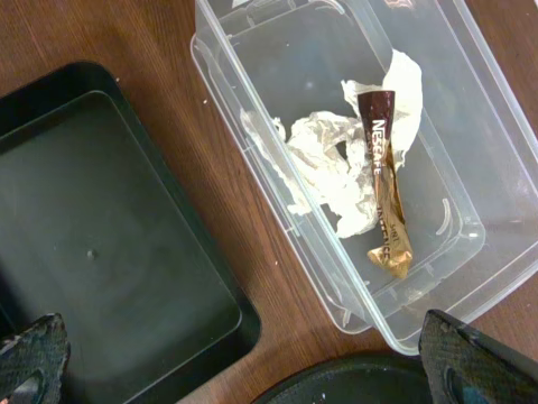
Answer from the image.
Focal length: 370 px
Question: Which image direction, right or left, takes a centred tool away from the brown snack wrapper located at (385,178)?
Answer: left

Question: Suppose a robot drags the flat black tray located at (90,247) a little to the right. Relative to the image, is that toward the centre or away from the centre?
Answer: toward the centre

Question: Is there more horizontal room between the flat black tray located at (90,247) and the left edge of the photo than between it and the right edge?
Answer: no

